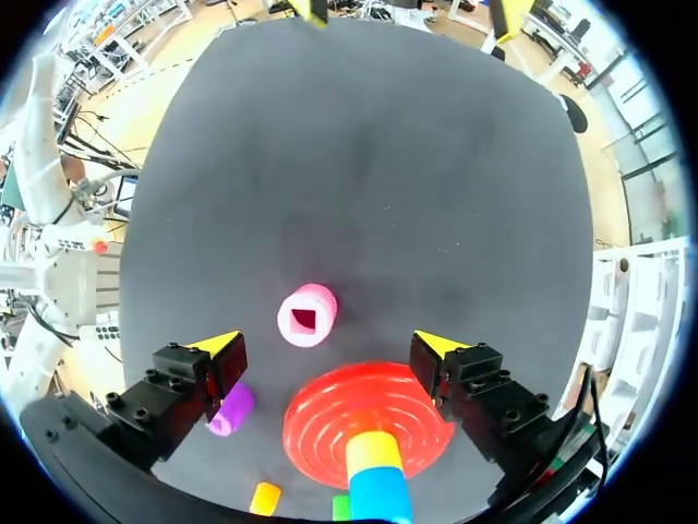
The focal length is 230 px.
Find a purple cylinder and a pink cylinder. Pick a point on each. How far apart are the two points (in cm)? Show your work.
Purple cylinder: at (238, 403), depth ≈ 16.3 cm
Pink cylinder: at (307, 316), depth ≈ 14.4 cm
Offset in the image plane ≈ 11.7 cm
Depth offset = 16.3 - 14.4 = 1.9 cm
Straight-line distance = sqrt(offset in the image plane^2 + depth offset^2) = sqrt(11.7^2 + 1.9^2) = 11.9 cm
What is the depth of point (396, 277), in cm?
18.6
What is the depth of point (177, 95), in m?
0.218
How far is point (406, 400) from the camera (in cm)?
15.6
